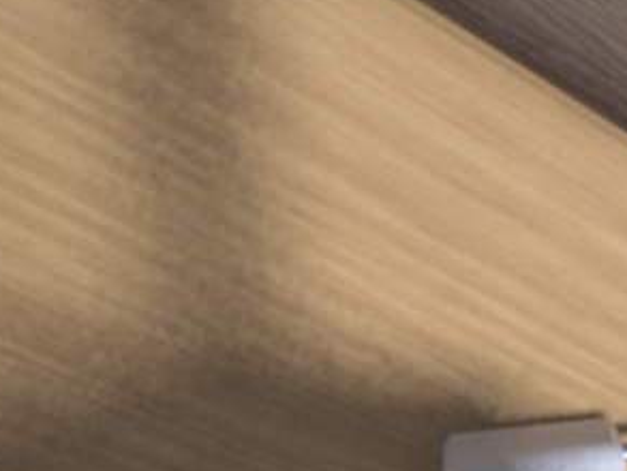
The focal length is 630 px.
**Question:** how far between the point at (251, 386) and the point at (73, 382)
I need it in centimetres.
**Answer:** About 4.1 centimetres apart.

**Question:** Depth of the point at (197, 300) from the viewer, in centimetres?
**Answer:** Around 14.2 centimetres.

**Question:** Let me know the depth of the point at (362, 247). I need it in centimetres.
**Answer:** Looks like 13.1 centimetres.

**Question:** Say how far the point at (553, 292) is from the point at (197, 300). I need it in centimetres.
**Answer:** roughly 7.6 centimetres

